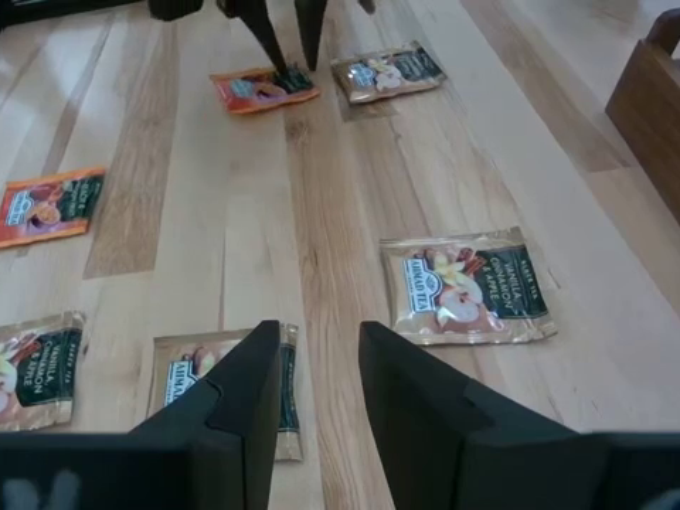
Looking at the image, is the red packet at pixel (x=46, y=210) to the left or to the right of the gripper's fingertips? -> left
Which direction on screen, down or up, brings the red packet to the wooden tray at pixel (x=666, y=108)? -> up
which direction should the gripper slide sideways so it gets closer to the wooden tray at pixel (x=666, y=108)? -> right
